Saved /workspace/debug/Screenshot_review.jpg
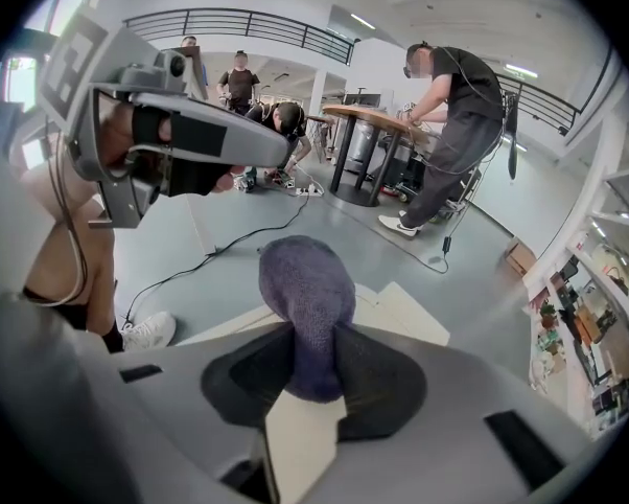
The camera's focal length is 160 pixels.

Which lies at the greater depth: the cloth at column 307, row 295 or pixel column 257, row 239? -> Pixel column 257, row 239
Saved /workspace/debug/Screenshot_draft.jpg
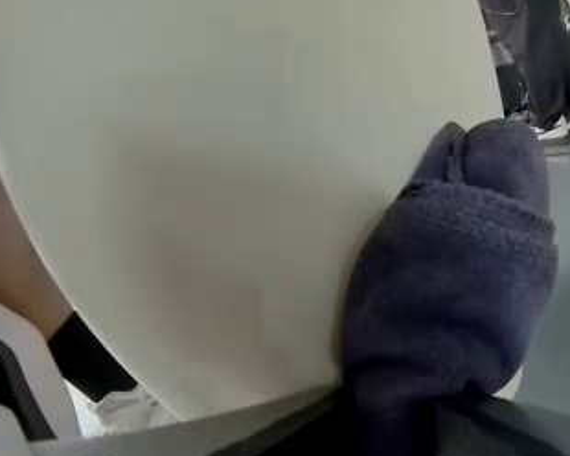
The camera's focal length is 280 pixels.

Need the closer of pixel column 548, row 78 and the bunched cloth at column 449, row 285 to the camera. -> The bunched cloth at column 449, row 285
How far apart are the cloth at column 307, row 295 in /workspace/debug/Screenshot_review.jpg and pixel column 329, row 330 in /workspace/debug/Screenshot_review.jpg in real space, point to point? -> Roughly 2.7cm
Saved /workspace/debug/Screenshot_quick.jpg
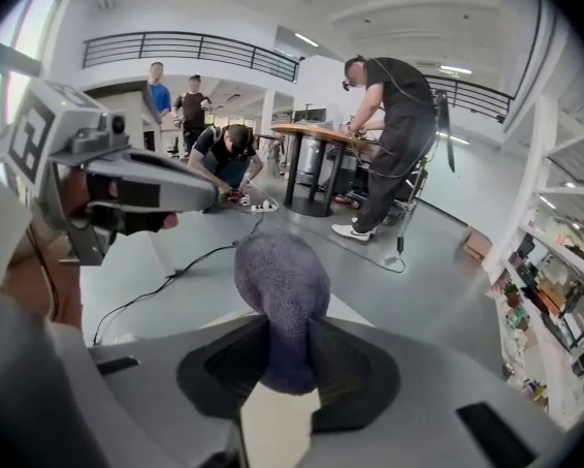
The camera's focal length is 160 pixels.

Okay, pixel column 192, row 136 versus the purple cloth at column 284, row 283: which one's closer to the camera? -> The purple cloth at column 284, row 283
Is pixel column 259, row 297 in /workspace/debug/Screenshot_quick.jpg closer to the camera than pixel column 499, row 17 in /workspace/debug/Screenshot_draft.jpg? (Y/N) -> Y
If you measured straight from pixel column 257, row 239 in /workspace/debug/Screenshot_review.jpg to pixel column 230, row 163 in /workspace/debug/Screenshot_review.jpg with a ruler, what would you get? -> Roughly 73.7cm
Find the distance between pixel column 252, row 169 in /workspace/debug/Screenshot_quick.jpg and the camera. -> Roughly 142.2cm
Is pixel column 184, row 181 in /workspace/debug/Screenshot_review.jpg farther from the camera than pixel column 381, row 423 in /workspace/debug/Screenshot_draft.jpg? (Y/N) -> Y
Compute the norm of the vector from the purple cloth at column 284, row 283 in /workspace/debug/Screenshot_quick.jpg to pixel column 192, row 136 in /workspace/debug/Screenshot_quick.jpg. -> Roughly 283.4cm
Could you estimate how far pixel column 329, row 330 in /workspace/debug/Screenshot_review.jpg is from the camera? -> Roughly 9.6cm
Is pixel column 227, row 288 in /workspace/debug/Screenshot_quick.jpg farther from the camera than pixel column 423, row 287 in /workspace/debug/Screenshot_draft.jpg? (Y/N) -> Y
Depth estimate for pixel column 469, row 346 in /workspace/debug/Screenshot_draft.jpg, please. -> Roughly 7.1cm
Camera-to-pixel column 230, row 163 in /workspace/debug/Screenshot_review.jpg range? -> Roughly 8.8cm
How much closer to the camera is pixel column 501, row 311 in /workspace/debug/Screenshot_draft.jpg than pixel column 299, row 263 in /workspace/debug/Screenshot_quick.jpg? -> 4.4cm
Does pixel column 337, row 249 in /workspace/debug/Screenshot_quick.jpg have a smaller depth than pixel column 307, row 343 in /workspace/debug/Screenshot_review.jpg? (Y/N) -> N
